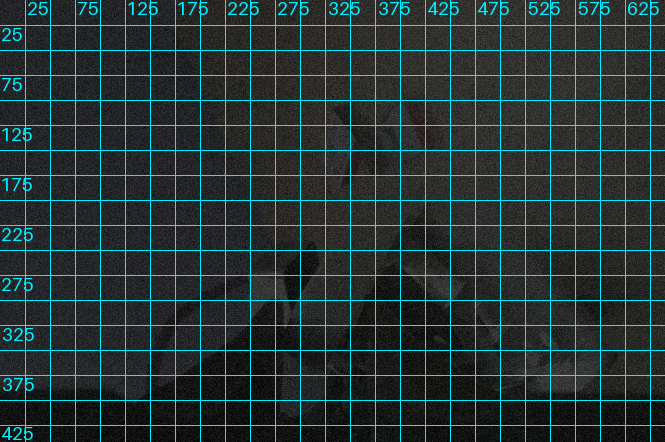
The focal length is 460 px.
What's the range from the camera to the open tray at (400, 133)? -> Relative to the camera, the open tray at (400, 133) sits at a depth of 0.323 meters.
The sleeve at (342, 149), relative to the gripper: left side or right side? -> To bring the tool in line with the sleeve at (342, 149), nudge it right.
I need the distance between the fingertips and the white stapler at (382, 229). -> Right now, the white stapler at (382, 229) is 0.033 meters from the gripper tips.
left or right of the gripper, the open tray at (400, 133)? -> To center on the open tray at (400, 133), the arm must translate right.
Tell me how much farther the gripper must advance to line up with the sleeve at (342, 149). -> Only counting the approach direction, the sleeve at (342, 149) is forward of the fingertip plane by 0.248 meters.
